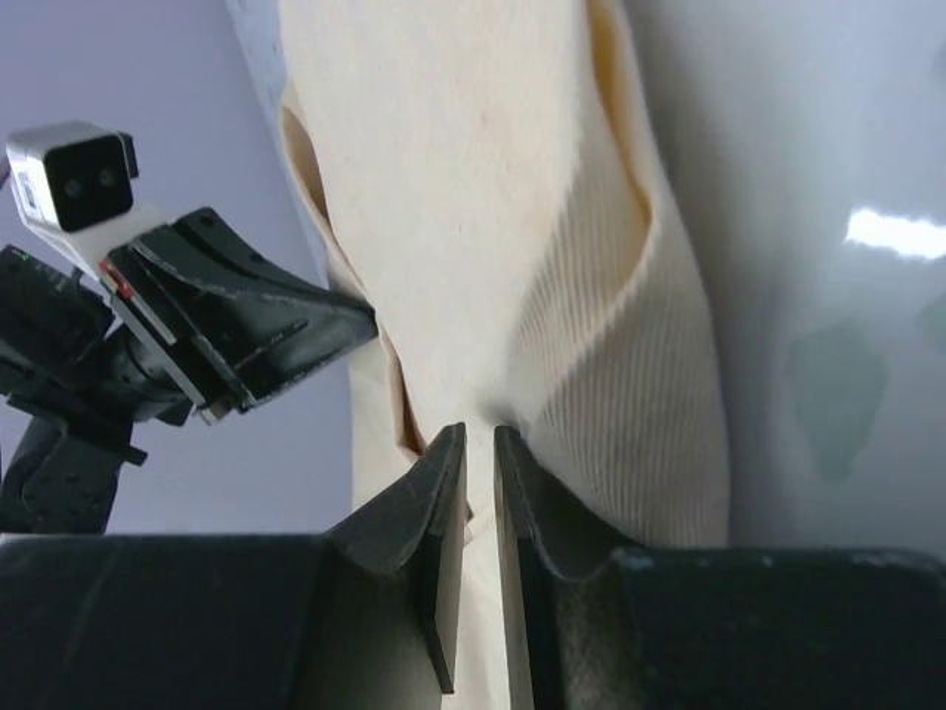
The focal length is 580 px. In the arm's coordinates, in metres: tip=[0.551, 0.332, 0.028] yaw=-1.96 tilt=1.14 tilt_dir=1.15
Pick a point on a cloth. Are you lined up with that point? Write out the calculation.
Cloth: at (467, 141)
Spot straight below the gripper: (503, 425)
Gap right in the image: about -0.028 m
Gap up in the image: about 0.064 m
Image right, in the arm's axes = (cos(yaw), sin(yaw)) = (cos(-1.96), sin(-1.96)) = (-0.379, -0.925)
Image up, in the arm's axes = (-sin(yaw), cos(yaw)) = (0.925, -0.379)
Move = gap right * image right + gap up * image up = -0.028 * (-0.379, -0.925) + 0.064 * (0.925, -0.379) = (0.070, 0.002) m
Target = tip + move = (0.551, 0.332) + (0.070, 0.002) = (0.621, 0.334) m
Distance to move = sqrt(0.070^2 + 0.002^2) = 0.070 m
Lined up (within 0.02 m)? 0.070 >= 0.02, so no
